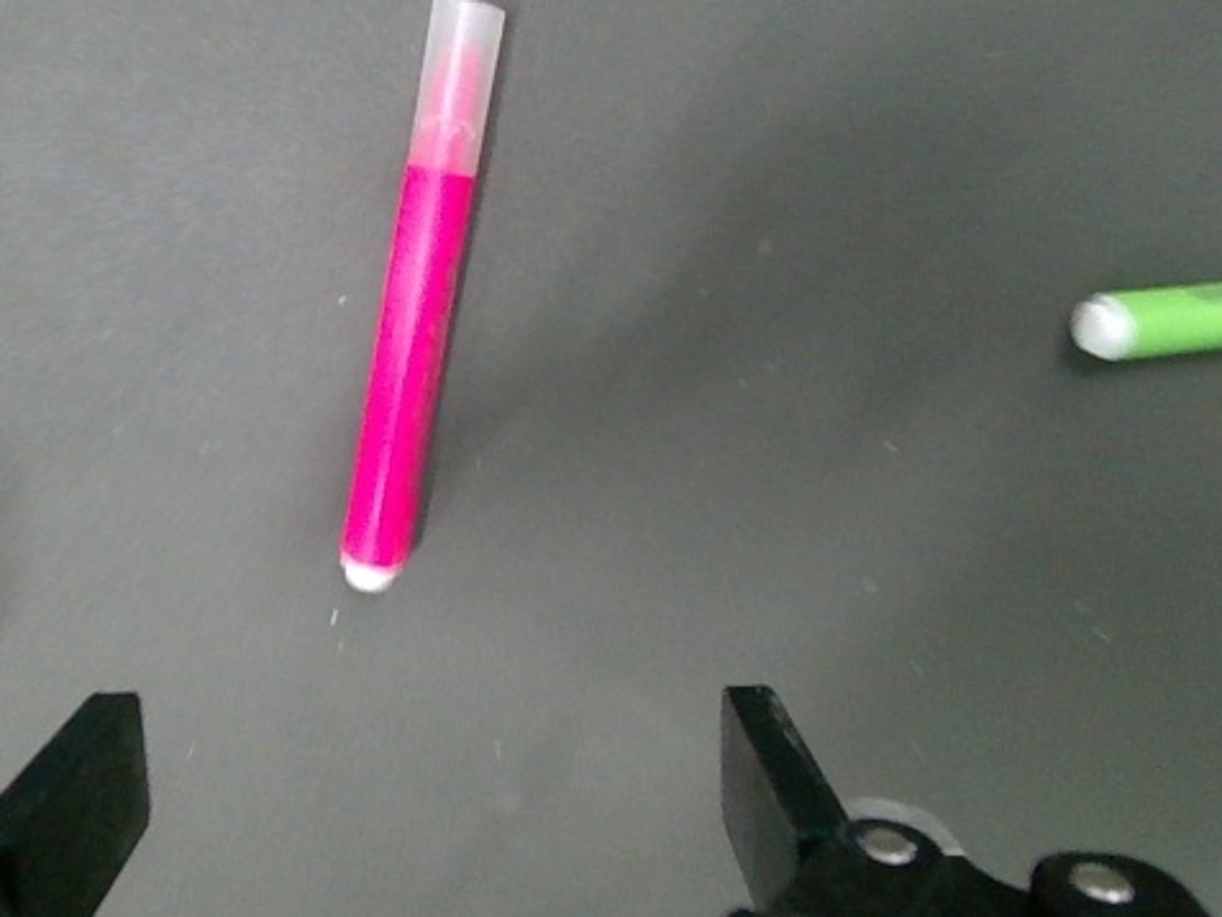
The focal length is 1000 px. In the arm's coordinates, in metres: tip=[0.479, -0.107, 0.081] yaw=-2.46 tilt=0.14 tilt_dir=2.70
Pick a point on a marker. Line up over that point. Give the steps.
Marker: pixel (467, 29)
Going straight down, the gripper lands at: (437, 558)
Error right in the image ≈ 0.010 m
Error up in the image ≈ 0.125 m
Image right, in the arm's axes = (cos(yaw), sin(yaw)) = (cos(-2.46), sin(-2.46)) = (-0.777, -0.630)
Image up, in the arm's axes = (-sin(yaw), cos(yaw)) = (0.630, -0.777)
Move = error right * image right + error up * image up = 0.010 * (-0.777, -0.630) + 0.125 * (0.630, -0.777) = (0.071, -0.103) m
Goal = tip + move = (0.479, -0.107) + (0.071, -0.103) = (0.550, -0.210) m
Distance to move = sqrt(0.071^2 + (-0.103)^2) = 0.125 m
Lined up before the move (within 0.02 m)? 0.125 >= 0.02, so no
